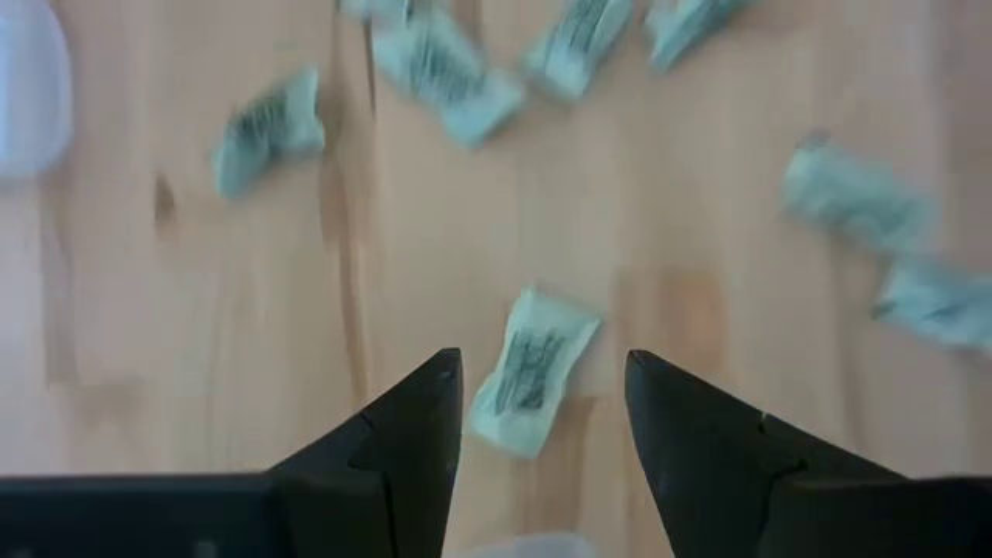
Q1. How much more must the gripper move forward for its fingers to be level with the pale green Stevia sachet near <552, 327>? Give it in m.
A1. About 0.078 metres

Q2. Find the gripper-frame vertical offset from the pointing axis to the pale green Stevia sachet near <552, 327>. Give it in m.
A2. Down 0.026 metres

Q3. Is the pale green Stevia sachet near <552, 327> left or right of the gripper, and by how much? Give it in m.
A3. Right 0.009 metres

